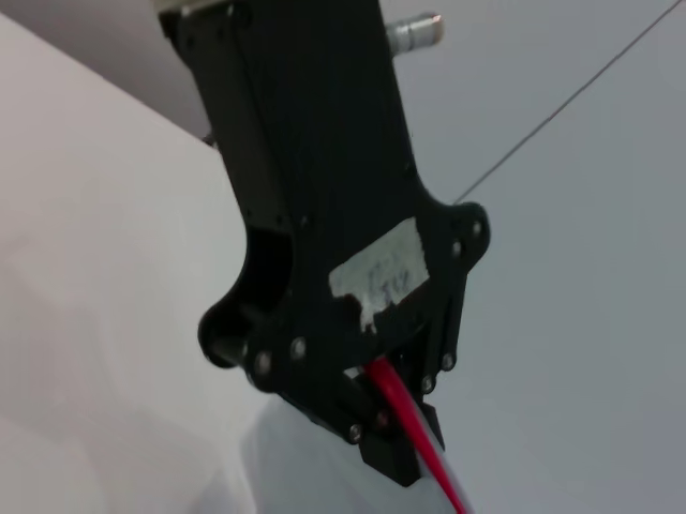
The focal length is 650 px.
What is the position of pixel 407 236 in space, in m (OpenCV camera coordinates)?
(0.014, -0.005, 0.157)

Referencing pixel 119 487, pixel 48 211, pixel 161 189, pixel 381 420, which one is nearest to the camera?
pixel 381 420

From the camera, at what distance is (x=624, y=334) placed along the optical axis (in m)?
0.379

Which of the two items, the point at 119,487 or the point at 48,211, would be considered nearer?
the point at 119,487

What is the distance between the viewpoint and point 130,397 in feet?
0.944

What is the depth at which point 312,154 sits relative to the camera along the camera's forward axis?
13.7cm

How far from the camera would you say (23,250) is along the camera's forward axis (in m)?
0.303

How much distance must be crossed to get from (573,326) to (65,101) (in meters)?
0.346

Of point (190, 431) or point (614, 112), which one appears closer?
point (190, 431)

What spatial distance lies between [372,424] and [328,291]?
1.67 inches

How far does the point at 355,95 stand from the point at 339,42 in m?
0.012

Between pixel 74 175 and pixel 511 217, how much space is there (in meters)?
0.290

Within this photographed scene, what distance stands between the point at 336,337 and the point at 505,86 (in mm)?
426

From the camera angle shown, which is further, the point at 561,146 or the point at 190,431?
the point at 561,146

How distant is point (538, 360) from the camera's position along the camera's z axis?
1.346 feet

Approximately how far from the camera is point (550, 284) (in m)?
0.426

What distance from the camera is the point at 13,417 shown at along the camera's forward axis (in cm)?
24.4

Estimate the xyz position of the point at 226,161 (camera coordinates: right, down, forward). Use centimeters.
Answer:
(-2.8, -2.2, 14.6)

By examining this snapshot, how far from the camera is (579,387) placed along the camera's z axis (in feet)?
1.264

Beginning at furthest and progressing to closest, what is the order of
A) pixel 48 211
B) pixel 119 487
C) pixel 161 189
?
pixel 161 189, pixel 48 211, pixel 119 487

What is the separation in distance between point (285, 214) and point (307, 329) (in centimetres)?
2.6

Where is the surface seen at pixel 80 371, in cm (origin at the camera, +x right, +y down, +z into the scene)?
(-11.5, 4.8, 27.9)

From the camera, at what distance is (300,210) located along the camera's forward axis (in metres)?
0.138
